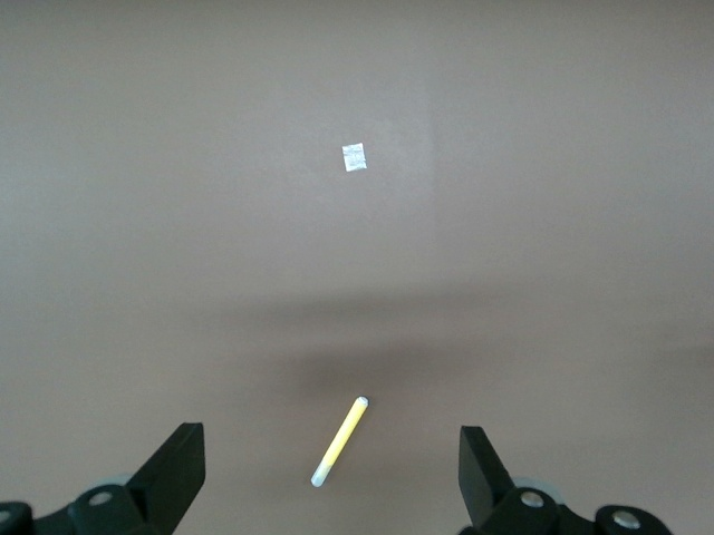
Prompt: Give the depth of the spot at (x=499, y=204) relative to the camera.
Response: Roughly 50.9 cm from the viewpoint.

Prompt: What is the distance between the camera and the spot at (x=27, y=44)?
Response: 49.3 cm from the camera.

Prompt: Taking 40 cm as the threshold, is the yellow pen located at (x=339, y=441) beyond it from the camera? Reply YES or NO.
Response: YES.

Prompt: whether the spot at (x=273, y=47) is farther from the viewer than the spot at (x=60, y=482)
Reply YES or NO.
Response: NO.

Prompt: Between the yellow pen located at (x=339, y=441) and the spot at (x=637, y=495), what's the distance?
Response: Close to 39.4 cm.

